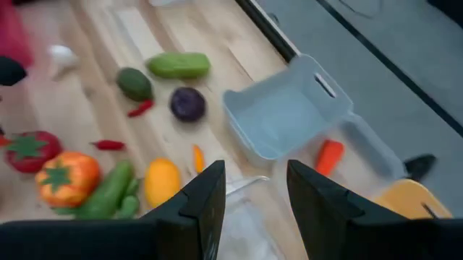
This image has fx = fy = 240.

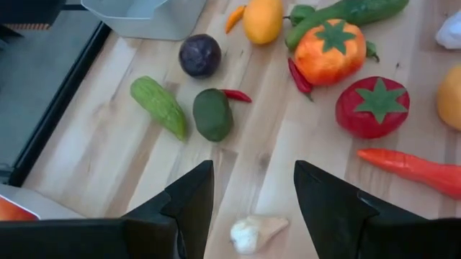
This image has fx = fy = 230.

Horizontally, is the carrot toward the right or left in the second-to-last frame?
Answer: right
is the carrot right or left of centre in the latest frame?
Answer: right
